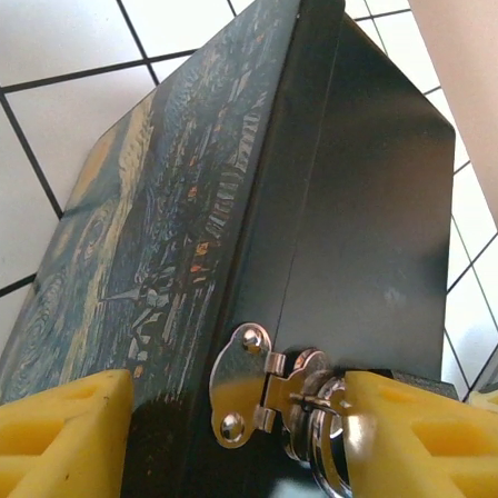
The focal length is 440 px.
Operator: Determine the left-right offset of the box near (188, 209) from the fingertips. [cm] Just the number. Count right as positive.
Robot: -1.3
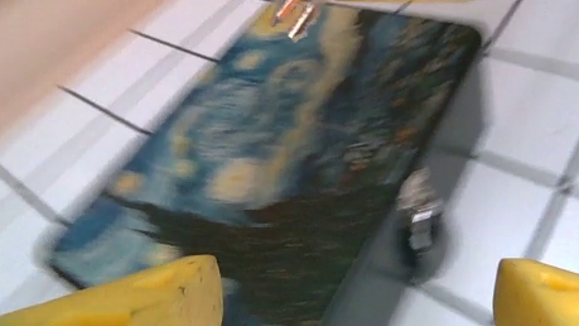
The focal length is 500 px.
Operator: Determine the left-right offset of the padlock near (419, 221) from the fingertips. [cm] Just the number. Positive means right.
Robot: 3.5
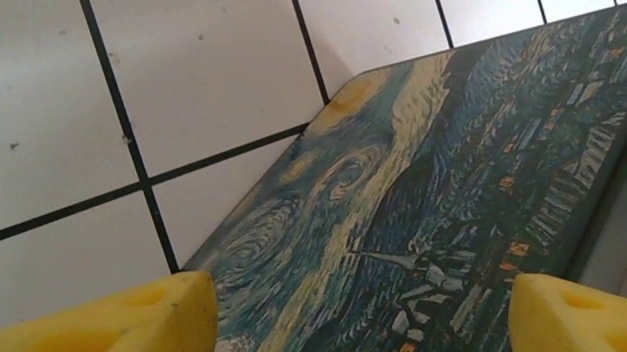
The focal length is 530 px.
Operator: Determine the left-right offset of the painted box near (466, 186) from the fingertips. [cm] Just the number. Count right as positive.
Robot: 2.8
